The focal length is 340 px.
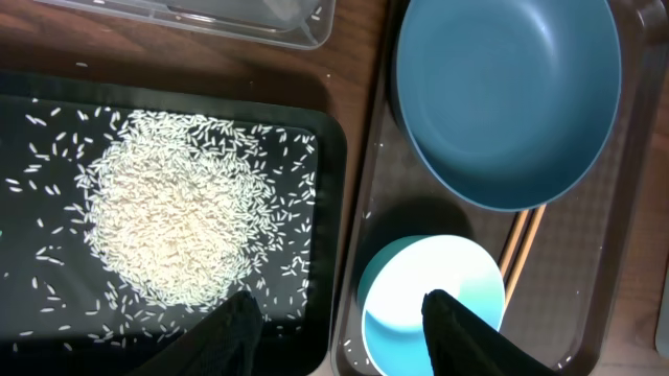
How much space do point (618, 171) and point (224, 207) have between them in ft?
1.278

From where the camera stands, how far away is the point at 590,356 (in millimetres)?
353

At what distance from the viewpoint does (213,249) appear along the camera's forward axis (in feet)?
0.805

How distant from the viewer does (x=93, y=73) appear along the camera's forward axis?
21.6 centimetres

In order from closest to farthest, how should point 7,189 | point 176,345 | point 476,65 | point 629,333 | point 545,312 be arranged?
point 176,345
point 7,189
point 476,65
point 545,312
point 629,333

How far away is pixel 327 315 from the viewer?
0.832 feet

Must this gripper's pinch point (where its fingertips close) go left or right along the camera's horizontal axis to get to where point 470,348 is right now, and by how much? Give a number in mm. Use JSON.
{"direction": "right", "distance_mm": 26}

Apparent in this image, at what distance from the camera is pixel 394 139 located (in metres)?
0.277

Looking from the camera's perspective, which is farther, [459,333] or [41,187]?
[41,187]

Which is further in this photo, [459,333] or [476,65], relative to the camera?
[476,65]

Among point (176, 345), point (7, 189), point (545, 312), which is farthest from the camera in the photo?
point (545, 312)

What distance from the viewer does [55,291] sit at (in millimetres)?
220

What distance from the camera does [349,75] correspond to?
10.38 inches

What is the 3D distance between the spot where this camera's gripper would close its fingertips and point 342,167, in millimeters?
152

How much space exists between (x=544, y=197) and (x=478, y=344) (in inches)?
9.69

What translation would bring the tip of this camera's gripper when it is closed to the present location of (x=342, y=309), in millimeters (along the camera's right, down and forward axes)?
(5, 66, 184)

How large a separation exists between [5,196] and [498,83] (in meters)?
0.371

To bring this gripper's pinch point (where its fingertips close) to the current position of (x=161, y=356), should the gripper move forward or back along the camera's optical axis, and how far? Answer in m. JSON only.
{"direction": "back", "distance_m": 0.036}

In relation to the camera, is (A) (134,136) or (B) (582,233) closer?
(A) (134,136)

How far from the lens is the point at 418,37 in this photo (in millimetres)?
264

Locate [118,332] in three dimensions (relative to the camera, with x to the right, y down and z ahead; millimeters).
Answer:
(-152, 100, 234)

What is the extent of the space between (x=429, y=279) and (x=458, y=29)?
0.213 meters

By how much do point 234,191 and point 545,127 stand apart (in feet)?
0.896

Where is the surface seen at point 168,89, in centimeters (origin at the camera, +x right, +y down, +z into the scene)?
(-11.4, -6.8, 22.9)

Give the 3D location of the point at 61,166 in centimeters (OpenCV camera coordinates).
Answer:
(-17.6, -1.4, 21.4)

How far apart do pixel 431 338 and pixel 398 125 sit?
7.91 inches

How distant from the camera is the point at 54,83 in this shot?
18.0 centimetres
